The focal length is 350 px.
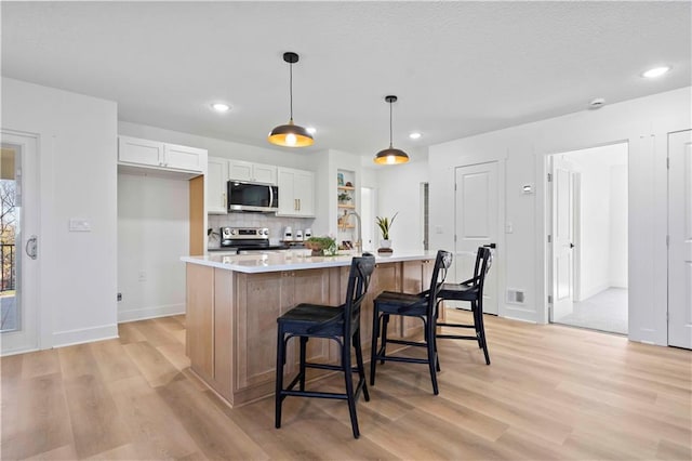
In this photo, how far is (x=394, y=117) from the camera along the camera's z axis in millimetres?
4129

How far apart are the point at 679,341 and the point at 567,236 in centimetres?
168

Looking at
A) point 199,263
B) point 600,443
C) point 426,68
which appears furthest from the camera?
point 426,68

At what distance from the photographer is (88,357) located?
3018mm

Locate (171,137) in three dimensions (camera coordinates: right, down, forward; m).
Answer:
(-2.38, -1.26, 4.70)

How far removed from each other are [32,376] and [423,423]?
2.89 meters

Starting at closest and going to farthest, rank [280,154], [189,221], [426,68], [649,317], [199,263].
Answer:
1. [199,263]
2. [426,68]
3. [649,317]
4. [189,221]
5. [280,154]

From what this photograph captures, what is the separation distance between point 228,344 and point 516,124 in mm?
4182

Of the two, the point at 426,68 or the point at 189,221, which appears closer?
the point at 426,68

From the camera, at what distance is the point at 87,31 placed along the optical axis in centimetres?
238

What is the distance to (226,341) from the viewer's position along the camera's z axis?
7.17ft

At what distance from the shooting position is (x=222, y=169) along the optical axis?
16.0 feet

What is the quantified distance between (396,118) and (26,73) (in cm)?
357

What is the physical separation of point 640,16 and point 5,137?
16.7ft

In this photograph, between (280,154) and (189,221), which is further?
(280,154)

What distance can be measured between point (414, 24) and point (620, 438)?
2.70 meters

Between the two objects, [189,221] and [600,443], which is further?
[189,221]

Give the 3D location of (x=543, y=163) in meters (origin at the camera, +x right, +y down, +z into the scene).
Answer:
(2.40, -0.81, 4.19)

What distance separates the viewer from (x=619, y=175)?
656 centimetres

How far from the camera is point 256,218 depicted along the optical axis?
5527mm

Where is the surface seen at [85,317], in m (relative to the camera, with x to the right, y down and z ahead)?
(-2.61, 0.88, 3.47)

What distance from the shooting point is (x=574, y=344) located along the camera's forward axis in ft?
11.1

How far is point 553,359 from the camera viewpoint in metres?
2.98
